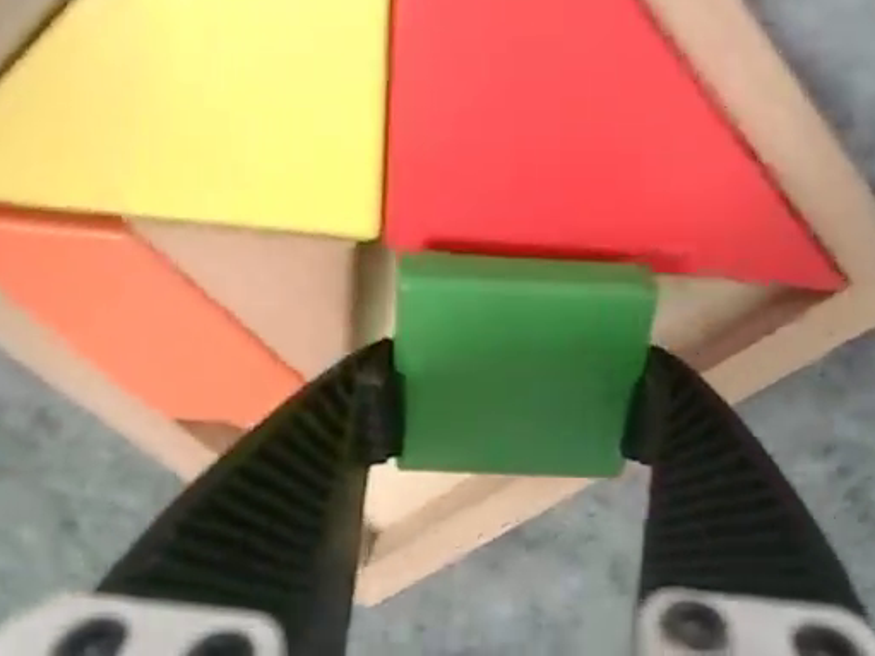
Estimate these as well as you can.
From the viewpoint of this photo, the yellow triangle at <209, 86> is 10.3 cm away.
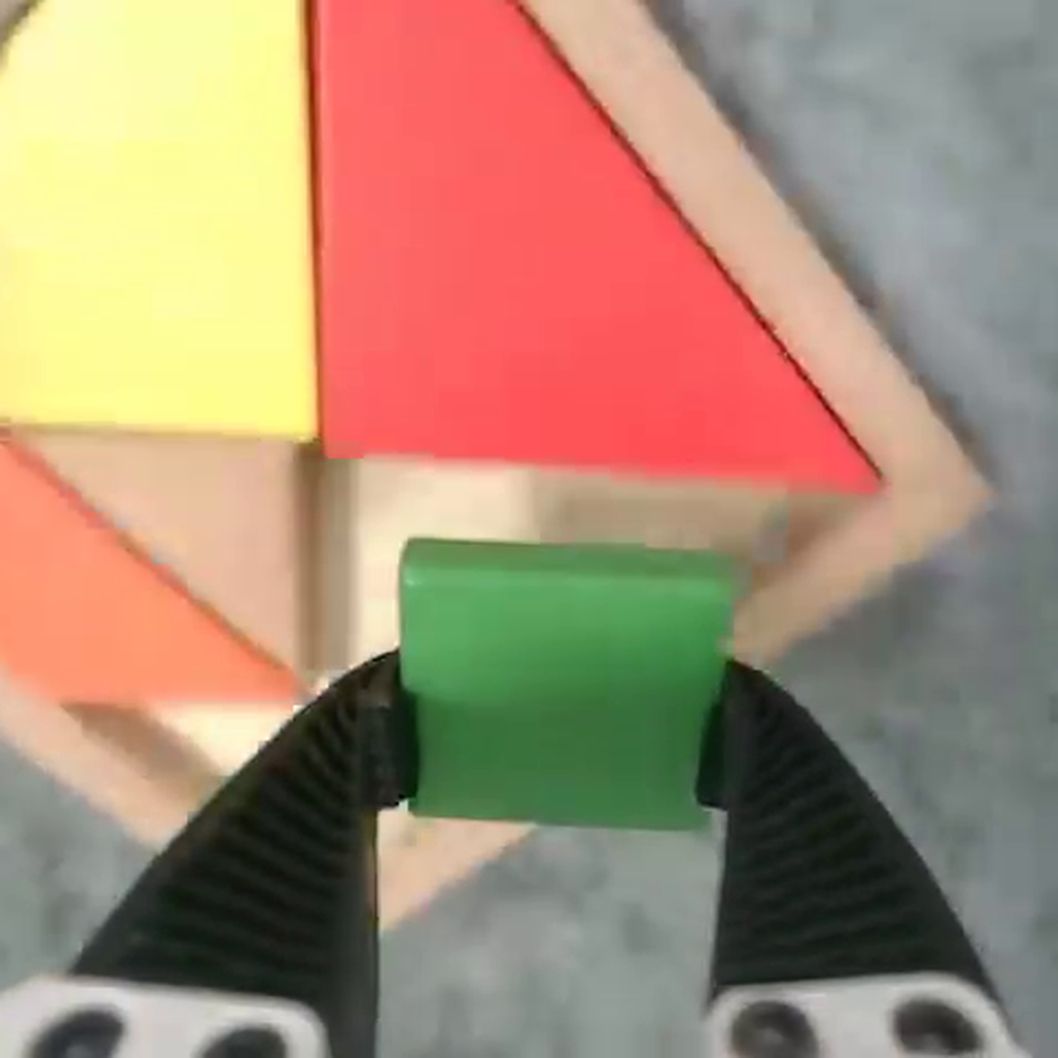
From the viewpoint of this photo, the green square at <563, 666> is 11.1 cm away.
